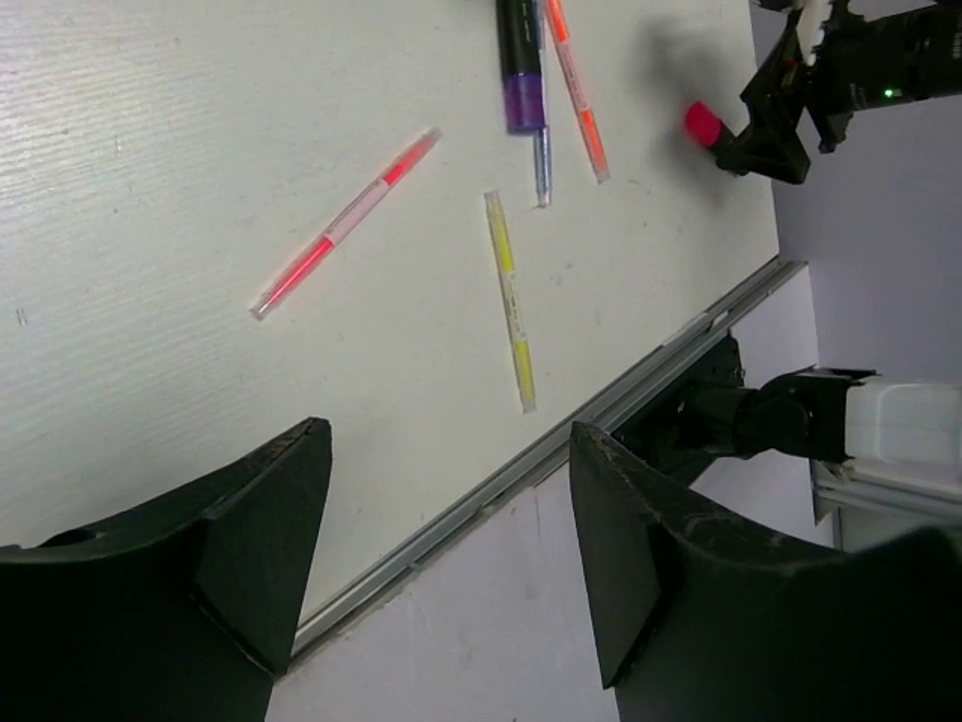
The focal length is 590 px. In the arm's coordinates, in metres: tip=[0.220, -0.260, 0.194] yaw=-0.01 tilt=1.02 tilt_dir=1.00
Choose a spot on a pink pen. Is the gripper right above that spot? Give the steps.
Pink pen: pixel (388, 179)
Going straight down, the gripper lands at: (214, 378)
Gap right in the image ≈ 0.095 m
Gap up in the image ≈ 0.108 m
Image right, in the arm's axes = (cos(yaw), sin(yaw)) = (cos(-0.01), sin(-0.01)) = (1.000, -0.010)
Image up, in the arm's axes = (-sin(yaw), cos(yaw)) = (0.010, 1.000)
Move = gap right × image right + gap up × image up = 0.095 × (1.000, -0.010) + 0.108 × (0.010, 1.000) = (0.096, 0.107) m
Target = tip + move = (0.220, -0.260) + (0.096, 0.107) = (0.316, -0.153) m
Length of the move = √(0.096² + 0.107²) = 0.144 m
Lined up (within 0.02 m)? 0.144 ≥ 0.02, so no
